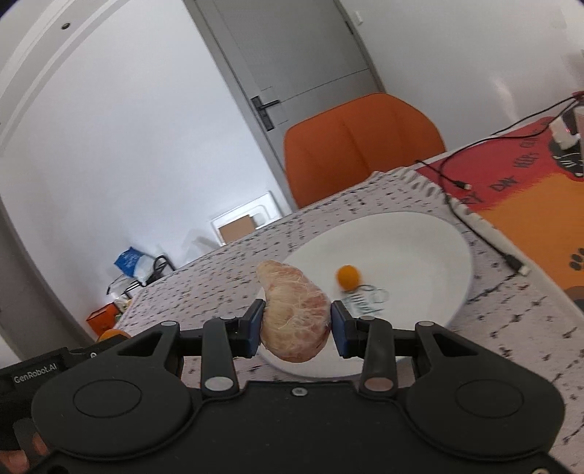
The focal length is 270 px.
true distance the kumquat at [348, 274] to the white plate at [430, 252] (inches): 3.3
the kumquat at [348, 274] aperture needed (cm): 2.4
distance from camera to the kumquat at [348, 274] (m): 0.262
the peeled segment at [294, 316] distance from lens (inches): 4.6
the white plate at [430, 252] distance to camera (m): 0.237
